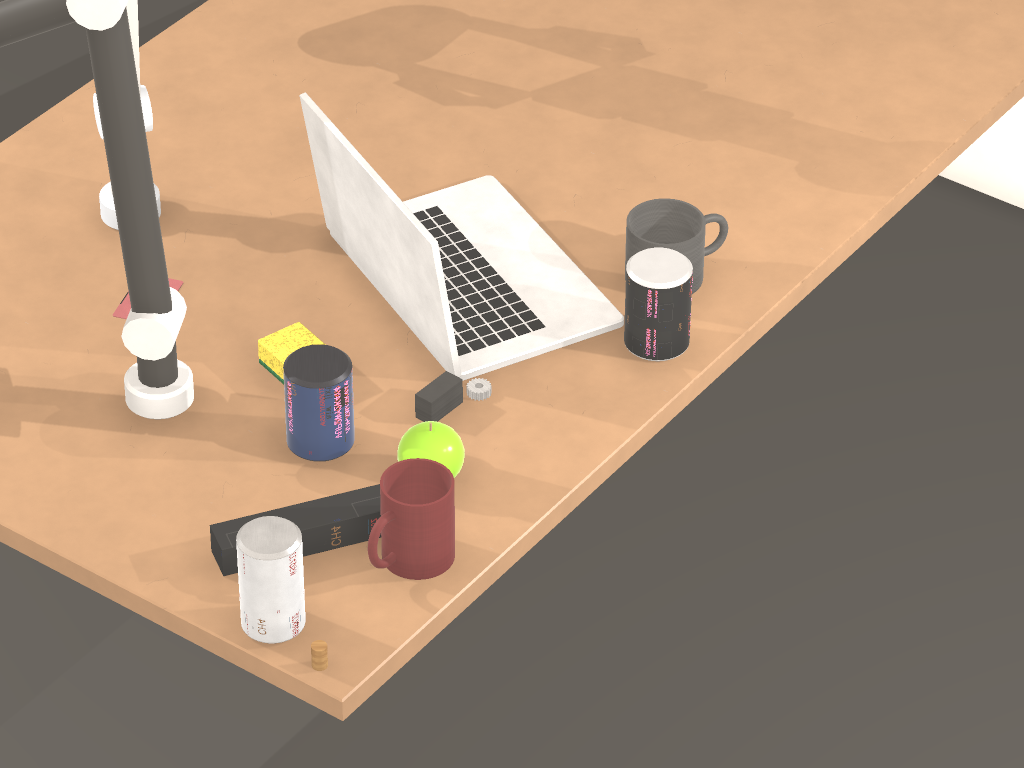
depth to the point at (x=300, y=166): 4.33 metres
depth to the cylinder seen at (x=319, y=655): 3.63 metres
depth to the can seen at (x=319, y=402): 3.85 metres
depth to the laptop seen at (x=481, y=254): 4.17 metres
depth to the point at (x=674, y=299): 3.99 metres
